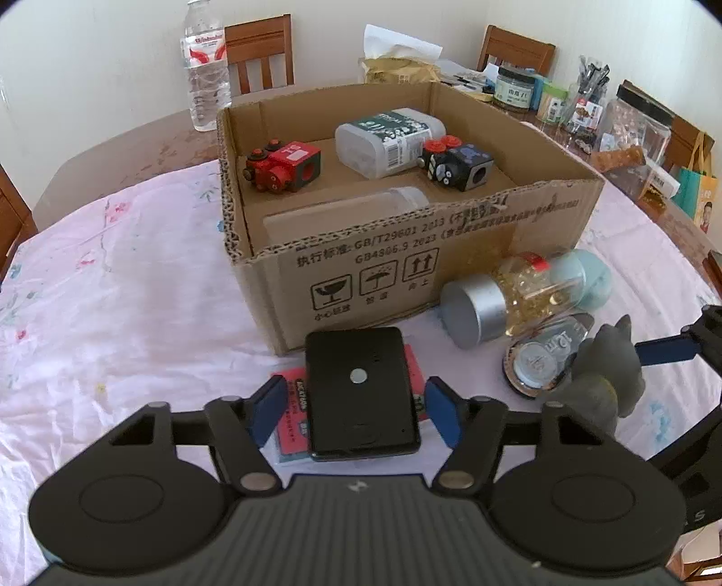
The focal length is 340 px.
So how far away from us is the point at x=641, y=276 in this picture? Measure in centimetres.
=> 23.4 centimetres
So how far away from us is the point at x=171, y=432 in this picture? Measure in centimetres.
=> 7.5 centimetres
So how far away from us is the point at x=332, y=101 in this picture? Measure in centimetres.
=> 31.1 centimetres
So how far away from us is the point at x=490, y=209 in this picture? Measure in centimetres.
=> 15.9 centimetres
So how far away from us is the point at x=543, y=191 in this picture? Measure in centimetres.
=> 16.4 centimetres
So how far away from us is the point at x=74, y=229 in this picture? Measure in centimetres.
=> 26.5 centimetres
